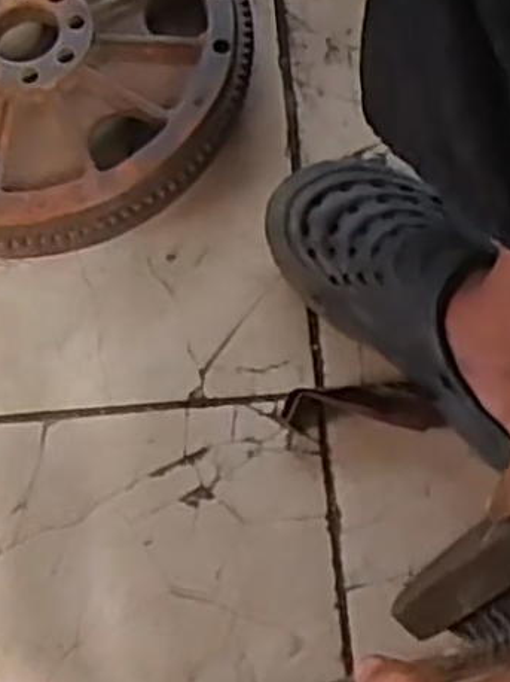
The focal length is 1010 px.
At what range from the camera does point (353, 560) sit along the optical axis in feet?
2.05

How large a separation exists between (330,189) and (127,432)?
0.20 meters

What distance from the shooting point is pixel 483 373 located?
57.4 cm

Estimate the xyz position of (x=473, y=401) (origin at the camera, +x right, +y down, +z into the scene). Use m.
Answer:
(0.129, 0.035, 0.605)

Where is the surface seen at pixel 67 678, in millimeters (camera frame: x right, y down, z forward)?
(-109, 194, 605)

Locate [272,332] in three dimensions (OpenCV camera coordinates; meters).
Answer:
(0.012, -0.006, 0.674)

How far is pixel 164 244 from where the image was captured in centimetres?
68.7

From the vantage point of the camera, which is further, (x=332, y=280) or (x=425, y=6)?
(x=332, y=280)

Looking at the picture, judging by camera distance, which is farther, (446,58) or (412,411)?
(412,411)

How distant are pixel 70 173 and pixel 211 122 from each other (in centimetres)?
10.2

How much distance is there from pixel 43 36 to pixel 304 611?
43.8cm

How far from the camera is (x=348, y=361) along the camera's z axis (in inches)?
26.51

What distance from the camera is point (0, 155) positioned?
0.67 m

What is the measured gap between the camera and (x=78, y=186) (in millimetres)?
655

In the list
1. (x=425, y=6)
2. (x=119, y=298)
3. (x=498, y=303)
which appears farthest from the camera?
(x=119, y=298)

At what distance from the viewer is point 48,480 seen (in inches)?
25.29

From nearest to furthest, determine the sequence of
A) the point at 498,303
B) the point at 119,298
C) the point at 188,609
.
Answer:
the point at 498,303 < the point at 188,609 < the point at 119,298

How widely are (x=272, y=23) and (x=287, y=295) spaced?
22.5cm

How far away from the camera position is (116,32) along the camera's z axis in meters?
0.71

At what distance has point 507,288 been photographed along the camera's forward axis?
0.54 meters

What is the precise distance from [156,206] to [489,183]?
24.8cm

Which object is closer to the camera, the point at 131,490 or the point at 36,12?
the point at 131,490

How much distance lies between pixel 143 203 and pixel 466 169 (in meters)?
0.24
